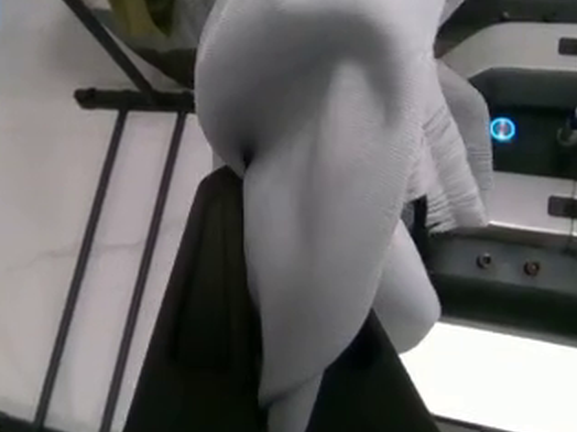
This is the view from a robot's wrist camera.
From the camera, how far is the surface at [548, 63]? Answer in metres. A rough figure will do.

about 0.37 metres

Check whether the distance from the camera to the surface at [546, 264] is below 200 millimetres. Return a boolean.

false

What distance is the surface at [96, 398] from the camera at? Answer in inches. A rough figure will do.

about 43 inches

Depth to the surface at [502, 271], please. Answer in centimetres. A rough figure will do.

about 37 centimetres

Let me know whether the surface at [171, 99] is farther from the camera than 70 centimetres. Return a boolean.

true

